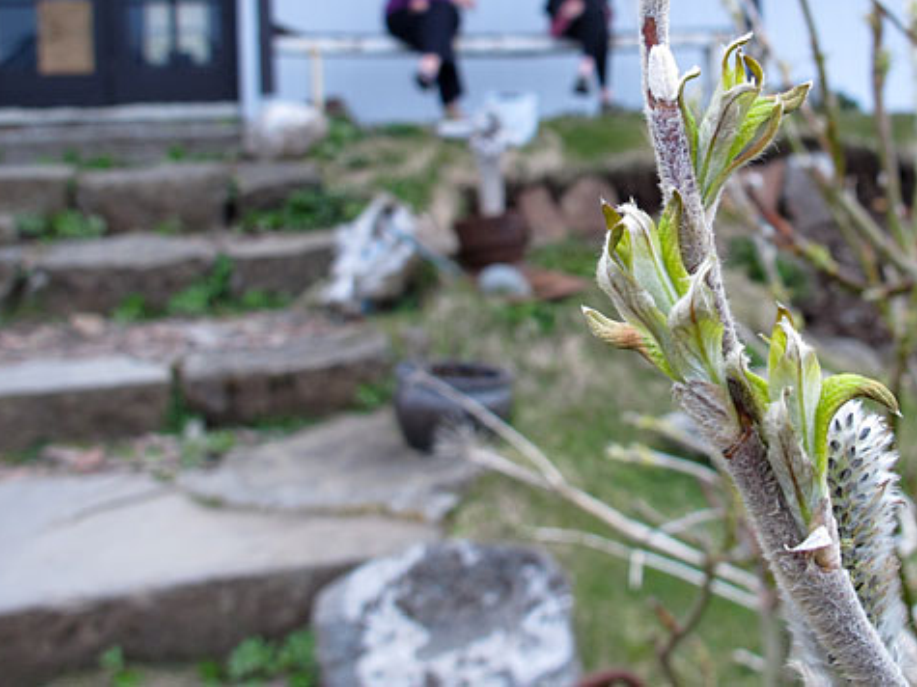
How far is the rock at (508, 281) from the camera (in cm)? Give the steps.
Opposite edges: (477, 276), (532, 286)
Actual size ~ 26.4 cm
Size in the image = sqrt((532 - 477)**2 + (286 - 276)**2) = 56 px
Focal length ~ 1200 px
Depth = focal length * actual size / size in the image = 1200 * 26.4 / 56 = 565.7 cm
